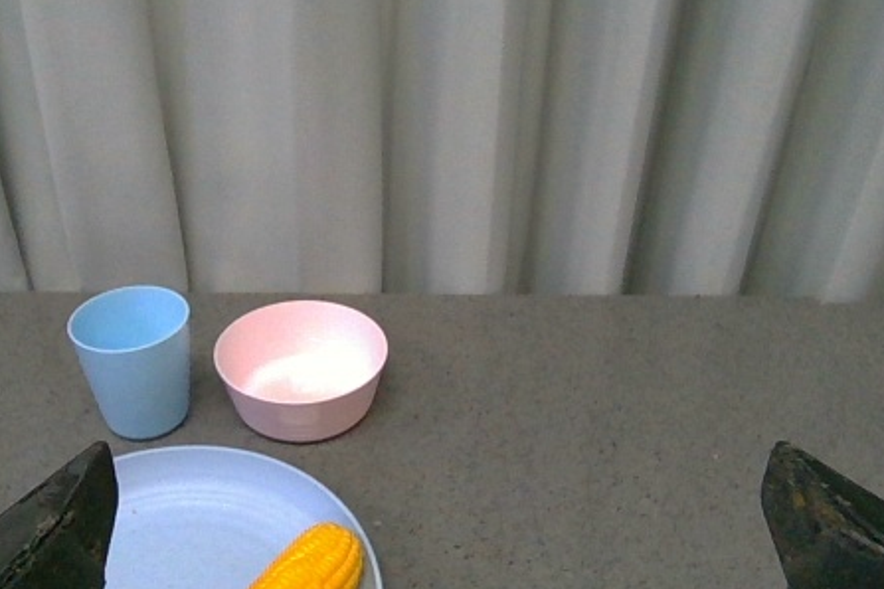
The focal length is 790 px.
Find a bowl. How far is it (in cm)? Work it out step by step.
Location: (301, 364)
Opposite edges: (218, 371), (380, 371)
Span in pixels = 380 − 218 = 162 px
Real span ≈ 11.5 cm
Depth = focal length × real span / span in pixels = 790 × 11.5 / 162 = 56.1 cm
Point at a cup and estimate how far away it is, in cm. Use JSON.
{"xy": [129, 354], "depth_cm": 49.3}
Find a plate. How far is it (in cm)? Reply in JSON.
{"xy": [208, 514], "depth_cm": 47.0}
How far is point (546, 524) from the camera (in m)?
0.466
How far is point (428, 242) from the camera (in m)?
0.699
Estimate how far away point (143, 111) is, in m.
0.618
